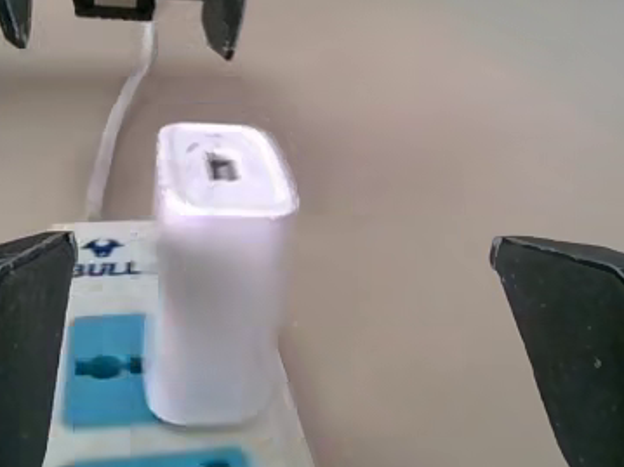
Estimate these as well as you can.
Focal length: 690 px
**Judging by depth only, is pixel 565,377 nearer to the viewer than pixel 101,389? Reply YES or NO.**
YES

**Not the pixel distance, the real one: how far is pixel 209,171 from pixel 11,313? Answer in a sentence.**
I get 0.081 meters.

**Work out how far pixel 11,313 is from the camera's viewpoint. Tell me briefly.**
0.072 meters or so.

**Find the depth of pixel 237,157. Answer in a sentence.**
It's about 0.158 meters away.

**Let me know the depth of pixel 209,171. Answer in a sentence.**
It's roughly 0.150 meters from the lens.

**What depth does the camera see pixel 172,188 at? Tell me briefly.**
Depth: 0.141 meters.

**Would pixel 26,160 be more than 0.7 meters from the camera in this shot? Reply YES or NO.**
NO

